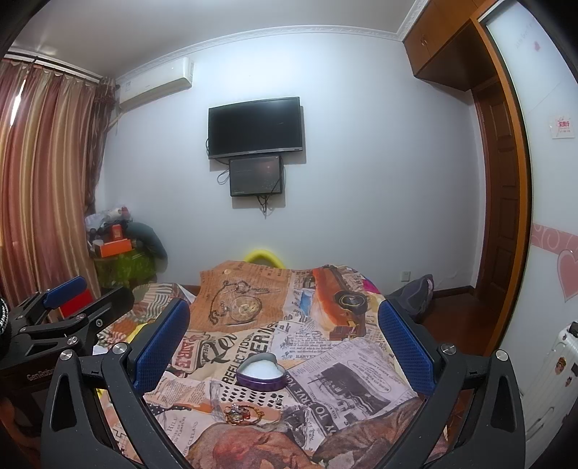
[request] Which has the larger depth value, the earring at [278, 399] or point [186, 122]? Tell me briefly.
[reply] It would be point [186, 122].
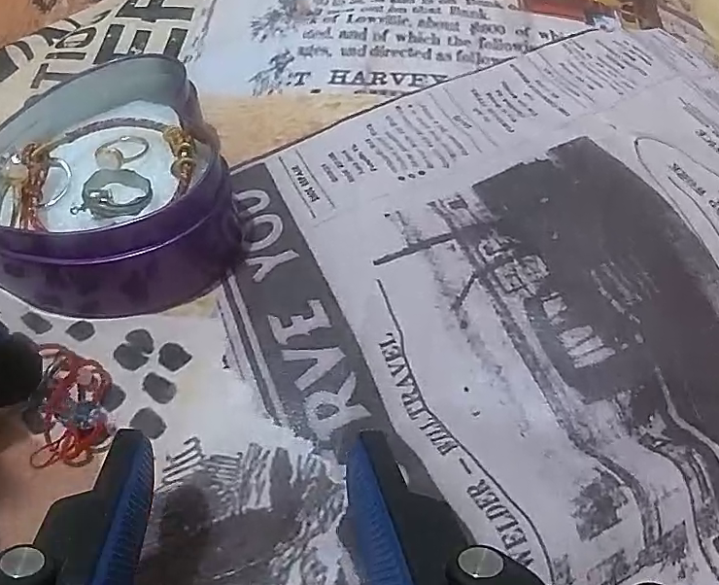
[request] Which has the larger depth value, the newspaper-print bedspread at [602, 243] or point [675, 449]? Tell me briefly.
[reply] It would be the newspaper-print bedspread at [602, 243].
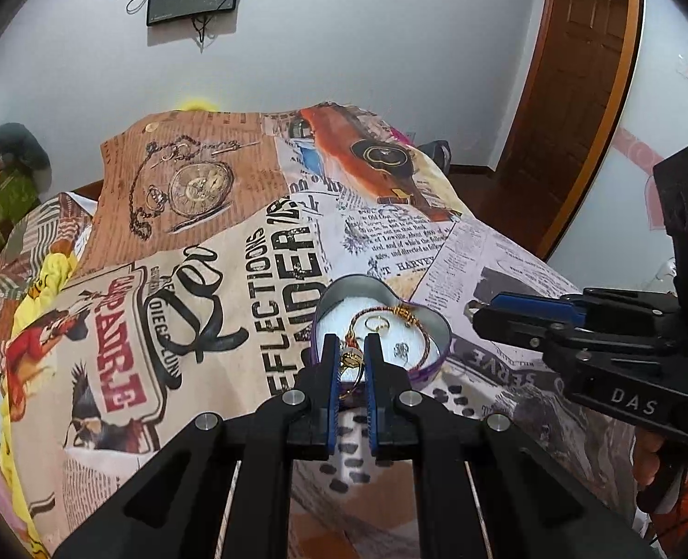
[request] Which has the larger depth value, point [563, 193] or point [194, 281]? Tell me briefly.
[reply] It would be point [563, 193].
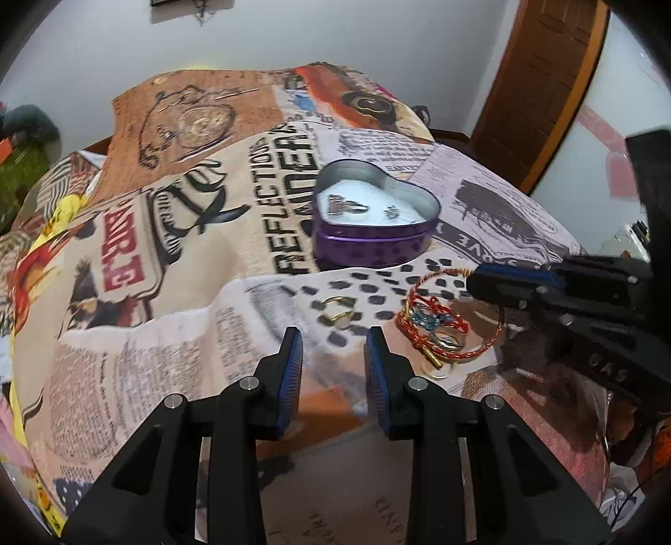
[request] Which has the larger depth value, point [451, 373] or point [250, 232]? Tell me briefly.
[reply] It would be point [250, 232].
